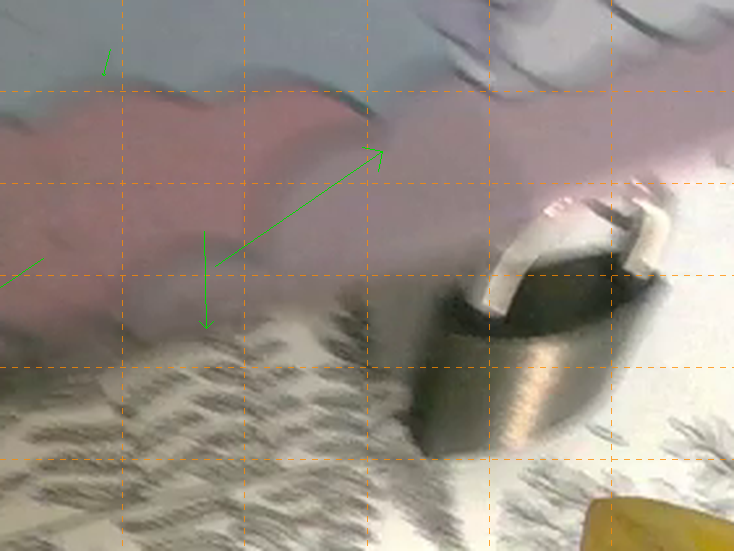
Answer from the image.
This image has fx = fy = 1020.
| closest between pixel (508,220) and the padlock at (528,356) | Pixel (508,220). |
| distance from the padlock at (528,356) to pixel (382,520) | 36 mm. |
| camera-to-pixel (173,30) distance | 71 mm. |
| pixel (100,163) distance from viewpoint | 69 mm. |
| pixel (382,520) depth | 157 mm. |
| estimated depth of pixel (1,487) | 137 mm. |
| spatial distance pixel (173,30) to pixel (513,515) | 114 mm. |
